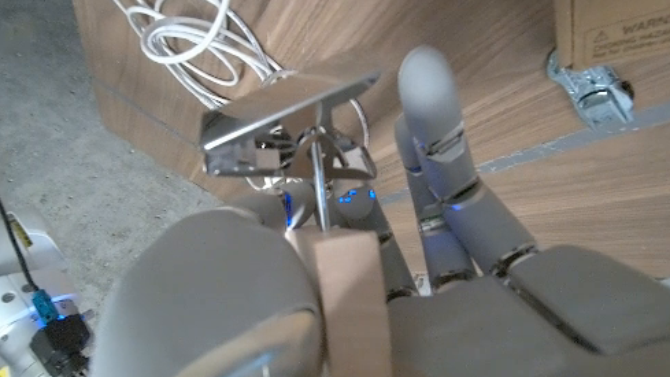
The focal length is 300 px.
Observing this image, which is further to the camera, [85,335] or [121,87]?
[121,87]

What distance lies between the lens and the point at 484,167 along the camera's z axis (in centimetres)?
35.1

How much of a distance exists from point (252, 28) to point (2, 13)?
2.377 feet

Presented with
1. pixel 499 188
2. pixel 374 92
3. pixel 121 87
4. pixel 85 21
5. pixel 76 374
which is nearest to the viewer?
pixel 76 374

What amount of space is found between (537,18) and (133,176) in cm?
80.4

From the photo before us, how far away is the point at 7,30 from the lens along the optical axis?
660mm

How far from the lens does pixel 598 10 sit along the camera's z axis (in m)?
0.148

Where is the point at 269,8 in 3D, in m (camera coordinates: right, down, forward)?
(-0.061, -0.151, 0.298)

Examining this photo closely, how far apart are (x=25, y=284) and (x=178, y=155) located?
1.531 ft

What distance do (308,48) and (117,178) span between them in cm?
63.1

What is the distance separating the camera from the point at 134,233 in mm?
703

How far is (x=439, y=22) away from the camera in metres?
0.248

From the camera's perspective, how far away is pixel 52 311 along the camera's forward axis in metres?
0.224

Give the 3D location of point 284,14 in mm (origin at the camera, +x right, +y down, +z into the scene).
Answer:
(-47, -145, 295)

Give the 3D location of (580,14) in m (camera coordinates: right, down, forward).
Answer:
(0.114, -0.073, 0.151)

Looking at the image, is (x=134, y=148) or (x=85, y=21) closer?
(x=85, y=21)

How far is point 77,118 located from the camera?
694 mm

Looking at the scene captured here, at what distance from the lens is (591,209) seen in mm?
338

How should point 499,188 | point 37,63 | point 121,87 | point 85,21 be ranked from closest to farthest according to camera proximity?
point 499,188 → point 85,21 → point 121,87 → point 37,63

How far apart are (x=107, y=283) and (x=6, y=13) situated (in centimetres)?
56.0

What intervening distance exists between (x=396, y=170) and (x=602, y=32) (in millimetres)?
272

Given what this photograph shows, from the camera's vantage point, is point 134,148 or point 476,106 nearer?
point 476,106

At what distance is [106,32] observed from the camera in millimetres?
421
